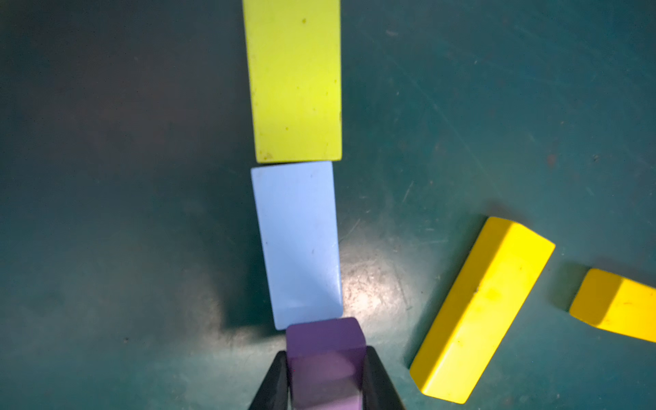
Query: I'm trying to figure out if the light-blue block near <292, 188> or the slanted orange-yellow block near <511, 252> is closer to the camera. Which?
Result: the light-blue block
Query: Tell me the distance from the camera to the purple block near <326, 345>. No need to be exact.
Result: approximately 0.09 meters
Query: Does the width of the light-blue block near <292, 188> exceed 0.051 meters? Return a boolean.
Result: false
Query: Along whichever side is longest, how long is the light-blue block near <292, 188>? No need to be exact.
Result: approximately 0.06 meters
